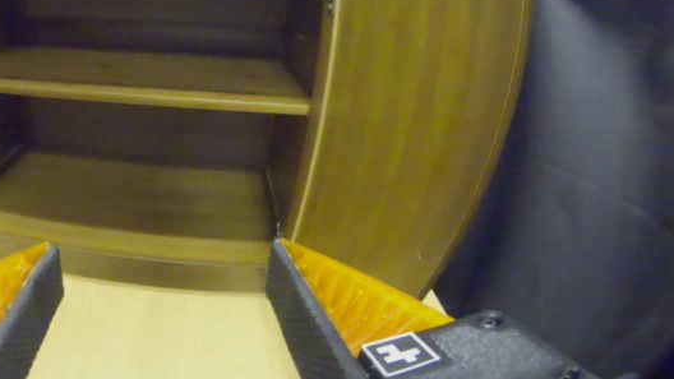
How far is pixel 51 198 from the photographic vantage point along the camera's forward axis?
0.608 m

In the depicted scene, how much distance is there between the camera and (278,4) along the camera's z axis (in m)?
0.722

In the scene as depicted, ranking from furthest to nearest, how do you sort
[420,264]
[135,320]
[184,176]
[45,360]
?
[184,176]
[135,320]
[45,360]
[420,264]

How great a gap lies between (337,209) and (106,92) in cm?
31.6

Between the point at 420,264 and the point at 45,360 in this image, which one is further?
the point at 45,360

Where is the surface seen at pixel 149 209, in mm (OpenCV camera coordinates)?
(-329, 50, 679)

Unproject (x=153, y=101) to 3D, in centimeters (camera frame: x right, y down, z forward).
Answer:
(-21.4, -11.6, 43.1)

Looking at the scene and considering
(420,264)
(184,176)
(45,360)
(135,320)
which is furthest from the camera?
(184,176)

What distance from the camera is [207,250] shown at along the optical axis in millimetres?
627

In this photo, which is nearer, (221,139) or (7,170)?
(7,170)

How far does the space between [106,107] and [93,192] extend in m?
0.221

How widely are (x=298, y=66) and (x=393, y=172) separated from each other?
0.350m

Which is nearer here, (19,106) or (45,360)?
(45,360)

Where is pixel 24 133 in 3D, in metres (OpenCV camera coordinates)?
(-0.680, -0.114, 0.698)

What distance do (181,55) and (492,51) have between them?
60.6 cm

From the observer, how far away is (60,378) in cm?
41.3

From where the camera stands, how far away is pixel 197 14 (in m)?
0.680

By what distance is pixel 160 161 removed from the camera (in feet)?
2.760

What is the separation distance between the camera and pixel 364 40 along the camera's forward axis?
37.7 centimetres

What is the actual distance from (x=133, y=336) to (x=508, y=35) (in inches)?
24.13

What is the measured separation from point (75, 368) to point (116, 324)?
0.112 meters

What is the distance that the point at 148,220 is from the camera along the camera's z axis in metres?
0.651

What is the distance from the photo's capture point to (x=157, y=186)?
2.457ft
